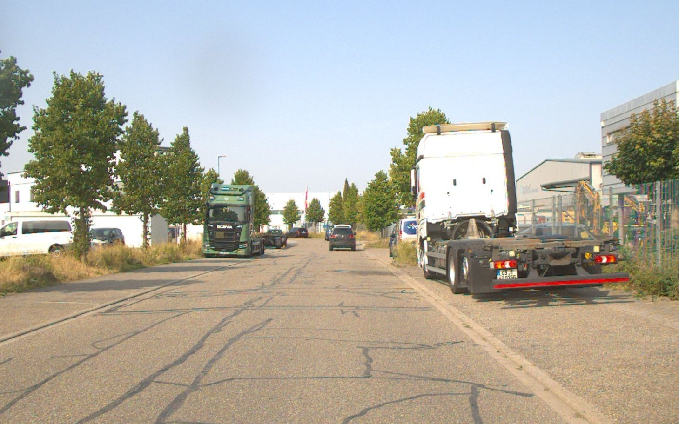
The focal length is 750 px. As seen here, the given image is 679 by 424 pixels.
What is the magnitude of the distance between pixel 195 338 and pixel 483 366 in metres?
3.89

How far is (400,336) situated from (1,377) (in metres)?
4.84

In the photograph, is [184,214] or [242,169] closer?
[184,214]

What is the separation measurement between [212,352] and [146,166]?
23795 millimetres

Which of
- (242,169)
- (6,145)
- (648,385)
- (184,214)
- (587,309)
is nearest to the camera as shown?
(648,385)

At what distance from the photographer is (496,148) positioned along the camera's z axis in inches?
781

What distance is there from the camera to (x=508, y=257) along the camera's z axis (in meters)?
12.8

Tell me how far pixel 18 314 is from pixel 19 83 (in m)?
5.34

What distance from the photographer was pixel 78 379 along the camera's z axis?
7474 mm

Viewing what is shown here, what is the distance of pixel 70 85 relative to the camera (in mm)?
23272

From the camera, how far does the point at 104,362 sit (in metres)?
8.37

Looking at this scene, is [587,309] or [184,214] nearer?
[587,309]

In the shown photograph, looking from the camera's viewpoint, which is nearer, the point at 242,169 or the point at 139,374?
the point at 139,374

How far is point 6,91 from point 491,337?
11537mm

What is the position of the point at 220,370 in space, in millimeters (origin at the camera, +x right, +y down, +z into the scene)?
(-1218, 1541, 7680)

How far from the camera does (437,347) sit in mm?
9050

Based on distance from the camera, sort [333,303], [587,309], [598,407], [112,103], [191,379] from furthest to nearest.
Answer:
1. [112,103]
2. [333,303]
3. [587,309]
4. [191,379]
5. [598,407]

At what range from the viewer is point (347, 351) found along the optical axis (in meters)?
8.81

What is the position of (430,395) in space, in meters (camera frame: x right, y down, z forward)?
(0.80, 1.54, 6.57)

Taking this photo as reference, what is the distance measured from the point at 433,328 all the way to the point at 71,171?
601 inches

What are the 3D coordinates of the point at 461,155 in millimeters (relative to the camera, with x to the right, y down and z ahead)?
(3222, -1410, 19839)

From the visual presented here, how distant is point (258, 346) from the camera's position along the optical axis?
9.01 metres

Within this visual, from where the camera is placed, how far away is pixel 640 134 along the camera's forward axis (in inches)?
730
